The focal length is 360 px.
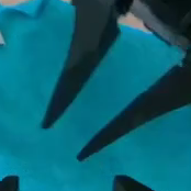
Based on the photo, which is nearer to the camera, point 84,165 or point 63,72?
point 63,72

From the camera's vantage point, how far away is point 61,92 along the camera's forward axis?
0.195 m

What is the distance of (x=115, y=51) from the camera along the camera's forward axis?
0.919ft

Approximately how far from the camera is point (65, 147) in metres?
0.244

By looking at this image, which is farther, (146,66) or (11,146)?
(146,66)

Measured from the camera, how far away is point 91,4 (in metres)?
0.181

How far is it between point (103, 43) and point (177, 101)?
0.157 feet

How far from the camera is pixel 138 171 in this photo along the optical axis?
24.5cm

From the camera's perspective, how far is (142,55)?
0.282 meters

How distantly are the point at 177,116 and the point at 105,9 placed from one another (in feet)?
0.380

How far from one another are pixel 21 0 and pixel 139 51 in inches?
4.03

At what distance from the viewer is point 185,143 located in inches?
10.16

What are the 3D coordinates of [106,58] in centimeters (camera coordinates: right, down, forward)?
(0.7, -2.7, 27.7)

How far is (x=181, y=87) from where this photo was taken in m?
0.178

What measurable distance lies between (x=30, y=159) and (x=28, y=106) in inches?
1.54

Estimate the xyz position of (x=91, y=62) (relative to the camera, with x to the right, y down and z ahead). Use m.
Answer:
(-0.003, -0.017, 0.195)

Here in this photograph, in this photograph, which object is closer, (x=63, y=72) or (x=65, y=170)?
(x=63, y=72)

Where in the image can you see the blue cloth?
(5, 133)
